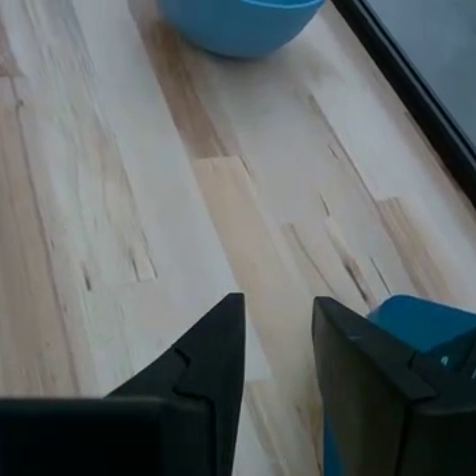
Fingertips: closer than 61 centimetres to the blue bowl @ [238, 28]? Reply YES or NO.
YES.
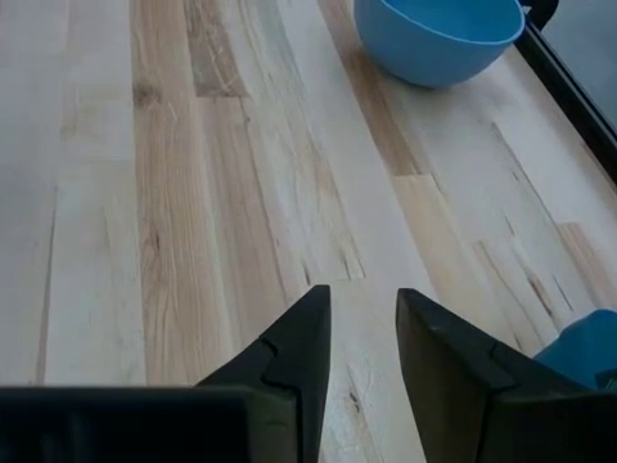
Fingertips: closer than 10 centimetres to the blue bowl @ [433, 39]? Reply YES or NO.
NO.
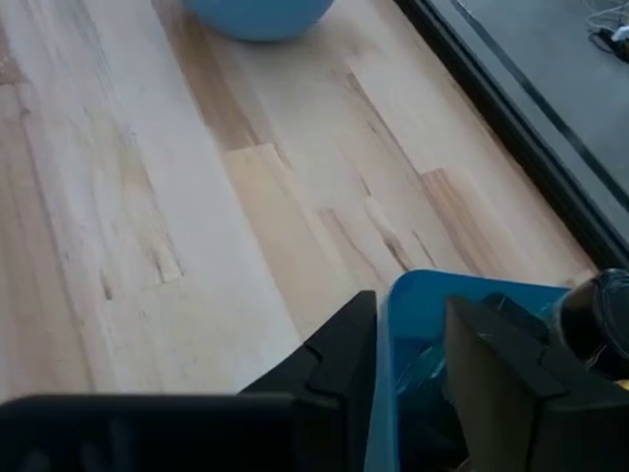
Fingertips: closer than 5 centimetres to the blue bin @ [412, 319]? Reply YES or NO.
NO.
